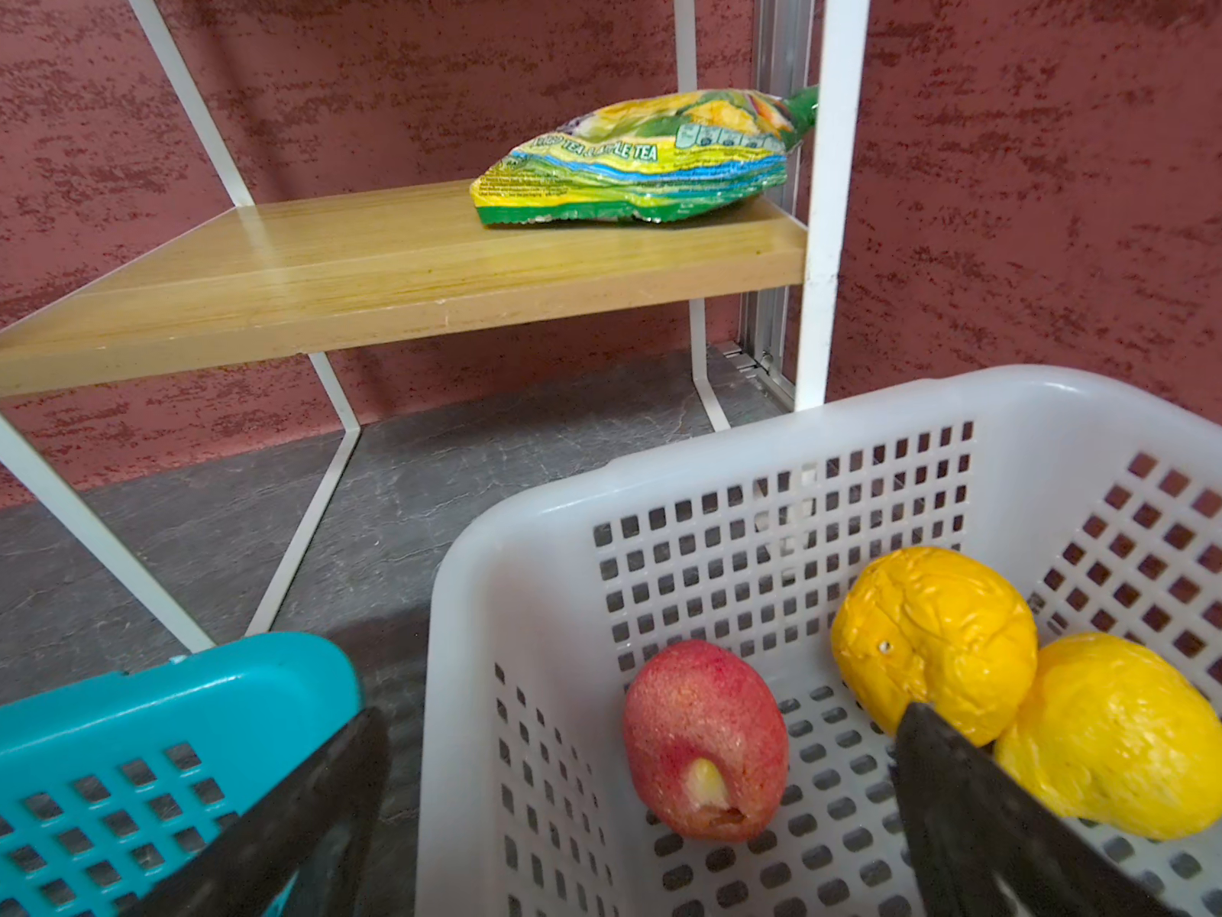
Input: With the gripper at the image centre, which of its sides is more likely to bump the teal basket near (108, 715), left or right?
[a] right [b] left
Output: b
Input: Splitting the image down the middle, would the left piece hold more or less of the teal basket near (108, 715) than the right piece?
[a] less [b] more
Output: b
